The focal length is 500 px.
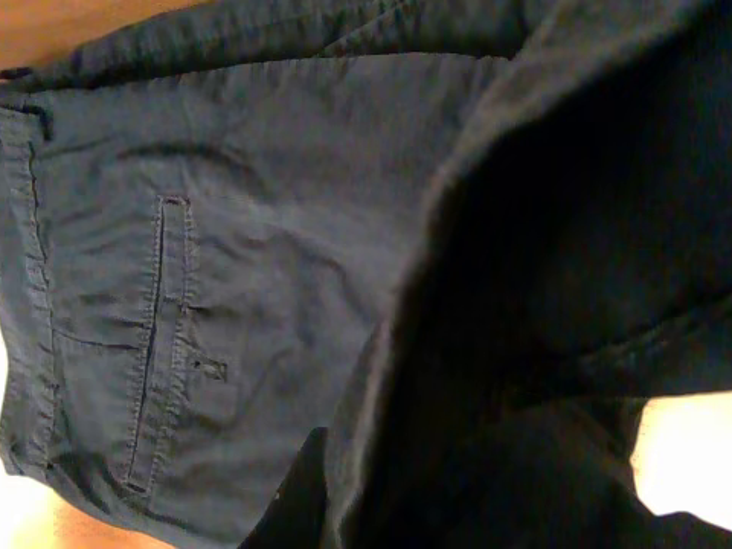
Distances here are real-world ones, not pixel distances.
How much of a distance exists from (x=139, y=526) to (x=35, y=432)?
79 mm

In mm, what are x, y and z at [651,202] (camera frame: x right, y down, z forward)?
(103, -26, 183)

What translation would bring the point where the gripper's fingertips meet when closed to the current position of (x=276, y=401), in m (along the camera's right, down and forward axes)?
(-0.038, 0.026, 0.139)

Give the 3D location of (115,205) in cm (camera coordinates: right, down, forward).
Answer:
(-12.1, -3.4, 23.2)

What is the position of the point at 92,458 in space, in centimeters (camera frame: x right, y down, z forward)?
(-14.9, 10.0, 26.1)

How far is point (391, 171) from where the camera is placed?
202 millimetres

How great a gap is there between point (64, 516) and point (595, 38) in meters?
0.359

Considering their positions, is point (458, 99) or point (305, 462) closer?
point (305, 462)

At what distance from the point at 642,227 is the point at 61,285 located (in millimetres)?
266

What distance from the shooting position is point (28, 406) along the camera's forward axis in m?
0.265

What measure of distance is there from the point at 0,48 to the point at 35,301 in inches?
4.99

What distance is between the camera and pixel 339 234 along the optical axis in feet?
0.695

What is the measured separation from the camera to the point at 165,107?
0.218 meters

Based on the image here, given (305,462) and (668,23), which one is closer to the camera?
(305,462)

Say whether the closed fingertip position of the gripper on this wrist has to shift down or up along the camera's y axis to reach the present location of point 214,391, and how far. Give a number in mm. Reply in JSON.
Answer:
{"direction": "down", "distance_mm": 23}

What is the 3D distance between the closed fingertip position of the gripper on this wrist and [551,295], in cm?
12.6

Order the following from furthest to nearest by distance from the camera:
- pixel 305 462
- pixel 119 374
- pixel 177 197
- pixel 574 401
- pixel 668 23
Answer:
pixel 119 374
pixel 177 197
pixel 574 401
pixel 668 23
pixel 305 462

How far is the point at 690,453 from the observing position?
0.207 meters

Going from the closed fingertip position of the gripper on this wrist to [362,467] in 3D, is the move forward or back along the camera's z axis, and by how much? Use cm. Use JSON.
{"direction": "back", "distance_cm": 1.9}

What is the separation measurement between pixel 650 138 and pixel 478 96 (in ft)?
0.207

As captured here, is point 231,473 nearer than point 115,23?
No

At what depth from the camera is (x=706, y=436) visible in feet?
0.670

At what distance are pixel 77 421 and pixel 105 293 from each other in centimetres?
7.7

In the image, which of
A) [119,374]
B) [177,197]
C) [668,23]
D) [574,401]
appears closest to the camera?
[668,23]

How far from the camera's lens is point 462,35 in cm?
19.5

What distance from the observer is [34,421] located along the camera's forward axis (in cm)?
26.5

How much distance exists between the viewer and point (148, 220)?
0.758ft
